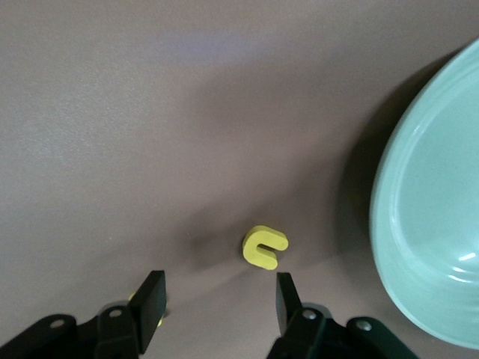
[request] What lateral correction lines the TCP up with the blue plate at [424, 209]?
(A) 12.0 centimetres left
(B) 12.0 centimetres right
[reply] B
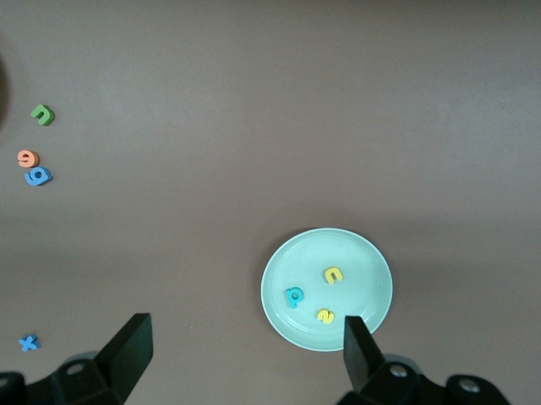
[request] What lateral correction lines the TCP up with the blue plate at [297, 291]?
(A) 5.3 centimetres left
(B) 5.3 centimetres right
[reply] B
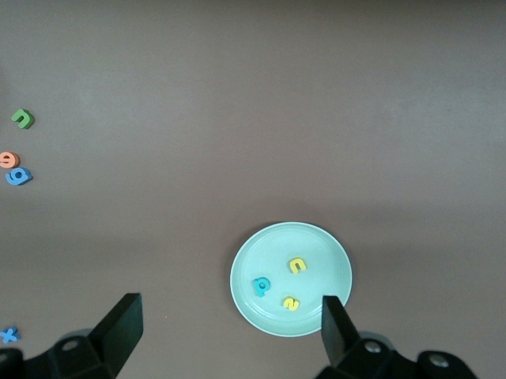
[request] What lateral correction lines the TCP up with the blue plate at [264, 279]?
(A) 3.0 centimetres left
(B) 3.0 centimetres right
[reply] B
